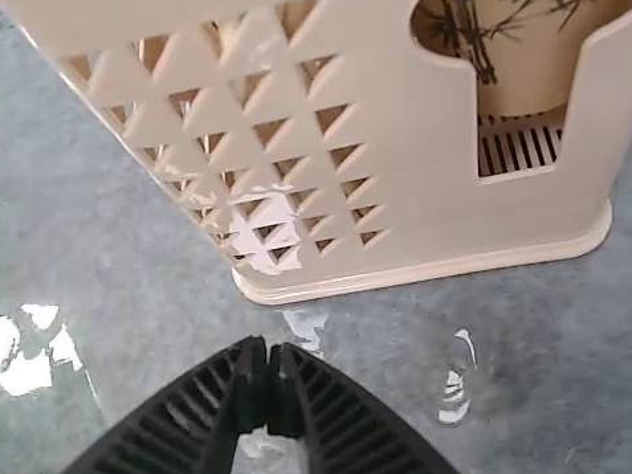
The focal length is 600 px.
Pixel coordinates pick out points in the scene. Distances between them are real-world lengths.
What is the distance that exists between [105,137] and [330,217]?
0.169 m

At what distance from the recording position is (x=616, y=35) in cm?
12.7

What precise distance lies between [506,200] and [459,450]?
82mm

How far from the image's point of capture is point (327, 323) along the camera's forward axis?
22.4cm

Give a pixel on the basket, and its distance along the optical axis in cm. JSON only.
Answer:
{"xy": [318, 114], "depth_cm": 14.4}

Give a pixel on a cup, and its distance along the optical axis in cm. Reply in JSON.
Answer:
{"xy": [527, 33], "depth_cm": 13.4}

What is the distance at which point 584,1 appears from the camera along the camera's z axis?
0.418ft

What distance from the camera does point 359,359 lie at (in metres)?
0.215

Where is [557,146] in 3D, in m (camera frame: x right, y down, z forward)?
(0.066, -0.025, 0.166)

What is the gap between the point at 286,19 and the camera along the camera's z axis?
0.120m

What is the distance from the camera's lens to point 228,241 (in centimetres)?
19.6

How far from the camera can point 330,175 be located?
164 mm

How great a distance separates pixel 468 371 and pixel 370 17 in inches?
5.07

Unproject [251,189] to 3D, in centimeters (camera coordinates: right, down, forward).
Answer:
(-1.8, -1.3, 16.8)

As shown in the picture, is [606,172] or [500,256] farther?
[500,256]

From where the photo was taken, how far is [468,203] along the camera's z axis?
0.598 ft

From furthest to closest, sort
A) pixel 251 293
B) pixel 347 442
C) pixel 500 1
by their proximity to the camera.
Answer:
pixel 251 293
pixel 500 1
pixel 347 442

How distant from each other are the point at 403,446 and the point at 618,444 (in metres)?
0.119

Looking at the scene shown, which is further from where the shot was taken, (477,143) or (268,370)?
(477,143)
